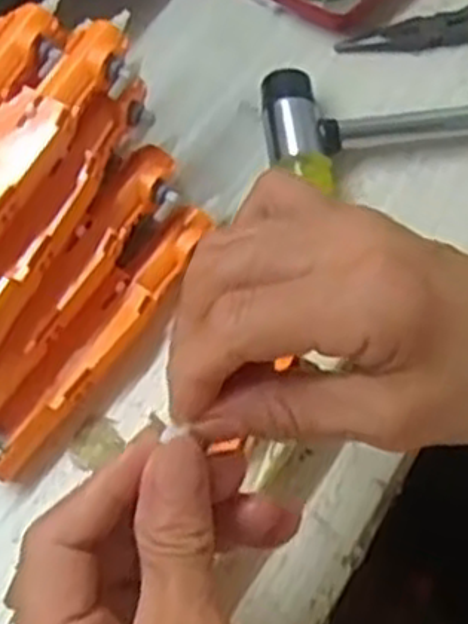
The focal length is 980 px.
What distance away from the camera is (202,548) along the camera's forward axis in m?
0.262

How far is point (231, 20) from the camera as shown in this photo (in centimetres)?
44.8

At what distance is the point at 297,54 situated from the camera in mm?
435

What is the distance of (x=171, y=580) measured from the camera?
25.7cm

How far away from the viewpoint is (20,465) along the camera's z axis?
358 mm

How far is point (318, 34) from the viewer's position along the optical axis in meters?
0.436

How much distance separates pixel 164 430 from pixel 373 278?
0.248ft

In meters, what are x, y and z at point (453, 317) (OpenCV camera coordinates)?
(0.056, 0.001, 0.247)

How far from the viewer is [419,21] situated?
1.411 feet

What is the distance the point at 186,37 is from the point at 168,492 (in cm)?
24.7

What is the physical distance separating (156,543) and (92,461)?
0.367ft

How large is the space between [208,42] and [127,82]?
0.102 metres

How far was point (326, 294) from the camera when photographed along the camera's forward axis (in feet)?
0.803

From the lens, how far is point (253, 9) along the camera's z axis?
17.58 inches

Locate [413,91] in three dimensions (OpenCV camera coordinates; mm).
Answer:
(79, -97, 419)

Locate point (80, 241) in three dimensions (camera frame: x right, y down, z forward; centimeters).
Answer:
(-5.5, -2.6, 36.2)

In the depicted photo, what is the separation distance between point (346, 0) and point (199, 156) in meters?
0.110
